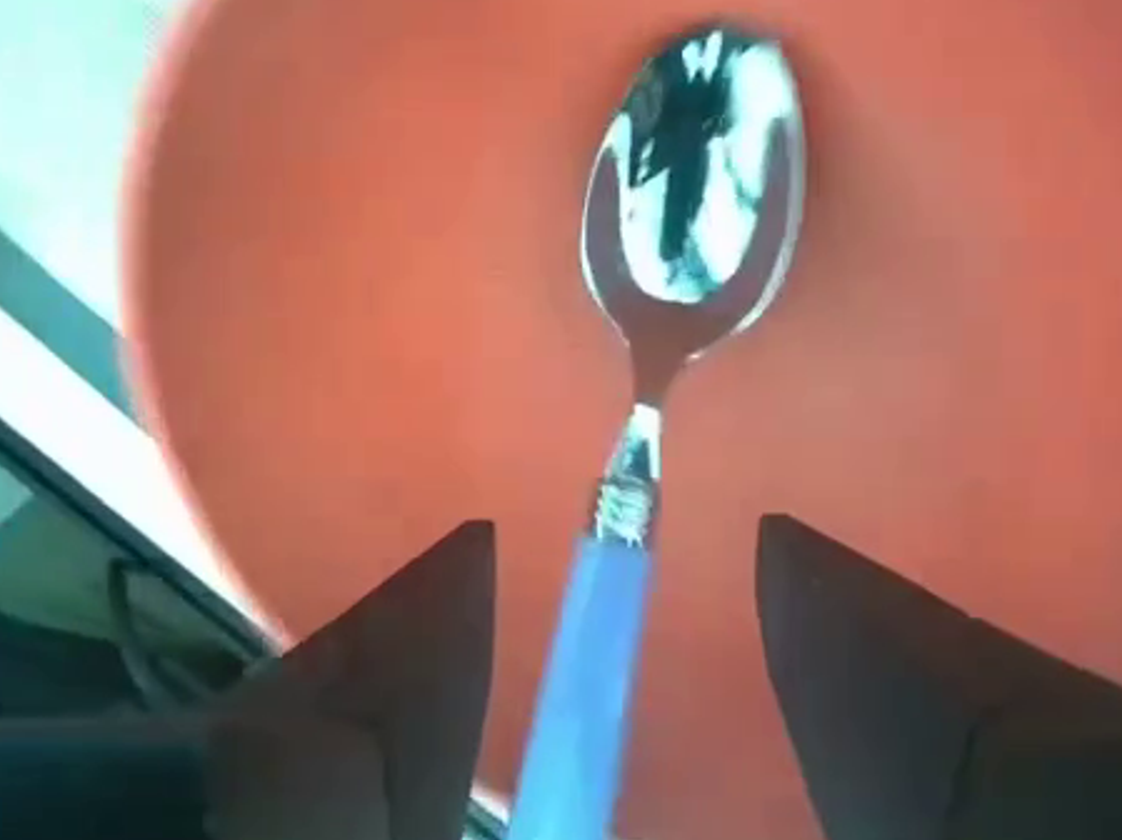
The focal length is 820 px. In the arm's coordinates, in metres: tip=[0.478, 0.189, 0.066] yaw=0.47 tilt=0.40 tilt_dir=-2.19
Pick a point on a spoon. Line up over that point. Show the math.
Spoon: pixel (698, 178)
Where the gripper would land: (721, 360)
Offset right in the image ≈ -0.006 m
Offset up in the image ≈ 0.038 m
Image right, in the arm's axes = (cos(yaw), sin(yaw)) = (cos(0.47), sin(0.47)) = (0.892, 0.453)
Image up, in the arm's axes = (-sin(yaw), cos(yaw)) = (-0.453, 0.892)
Move = offset right · image right + offset up · image up = -0.006 · (0.892, 0.453) + 0.038 · (-0.453, 0.892) = (-0.023, 0.031) m
New position = tip + move = (0.478, 0.189) + (-0.023, 0.031) = (0.455, 0.220) m
Distance to move = √((-0.023)² + 0.031²) = 0.039 m
Lined up already (within 0.02 m)? 0.039 ≥ 0.02, so no
